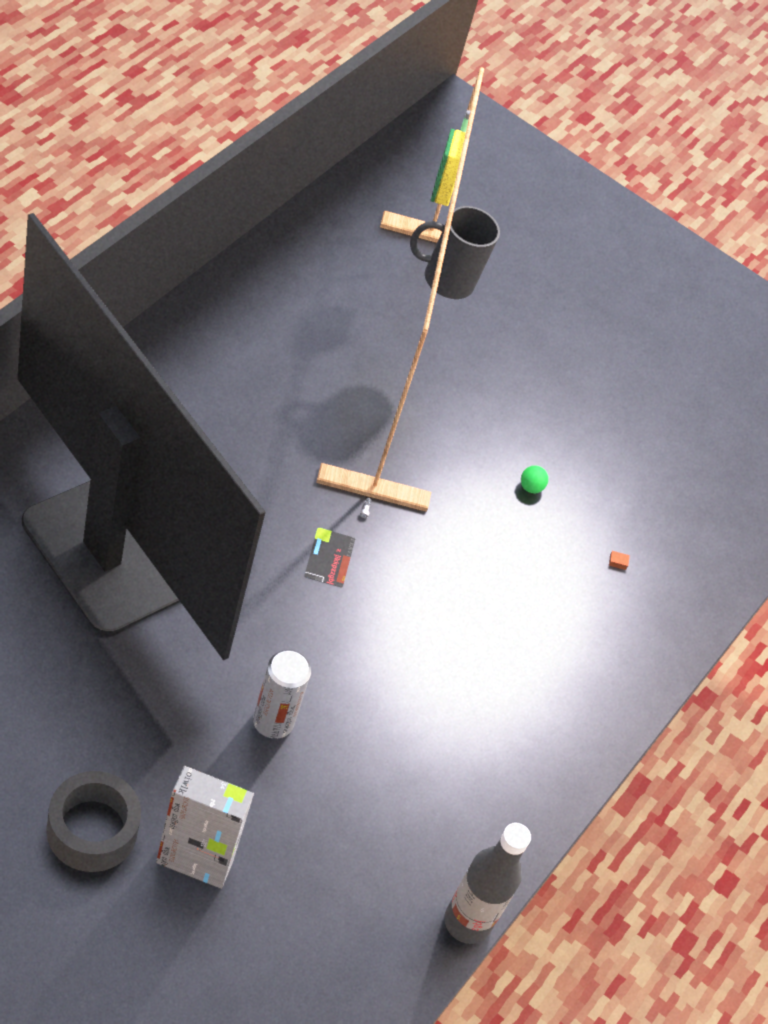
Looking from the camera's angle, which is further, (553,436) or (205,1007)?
(553,436)

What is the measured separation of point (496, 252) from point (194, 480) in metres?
0.954

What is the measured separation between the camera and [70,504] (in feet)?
8.001

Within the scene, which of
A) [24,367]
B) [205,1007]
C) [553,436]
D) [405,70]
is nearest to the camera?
[205,1007]

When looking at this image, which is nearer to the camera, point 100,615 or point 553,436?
point 100,615

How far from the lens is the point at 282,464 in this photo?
256.2cm

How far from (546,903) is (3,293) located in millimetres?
1707

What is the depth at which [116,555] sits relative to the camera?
2.372 meters

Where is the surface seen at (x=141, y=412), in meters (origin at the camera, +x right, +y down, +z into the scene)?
(-0.285, -0.117, 2.158)

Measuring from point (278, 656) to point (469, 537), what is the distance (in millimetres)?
439

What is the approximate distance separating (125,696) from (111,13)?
103.95 inches

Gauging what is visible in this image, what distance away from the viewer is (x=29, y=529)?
94.59 inches

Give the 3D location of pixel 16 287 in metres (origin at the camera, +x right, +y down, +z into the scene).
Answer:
(-0.782, -0.478, 3.902)

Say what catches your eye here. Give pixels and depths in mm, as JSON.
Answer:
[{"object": "block", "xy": [619, 560], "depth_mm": 2568}, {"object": "can", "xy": [281, 694], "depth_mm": 2214}]

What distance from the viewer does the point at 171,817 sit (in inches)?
81.69

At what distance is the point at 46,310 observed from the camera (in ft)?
7.449

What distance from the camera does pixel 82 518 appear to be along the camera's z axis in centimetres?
242.9

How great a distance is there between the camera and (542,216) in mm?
2966
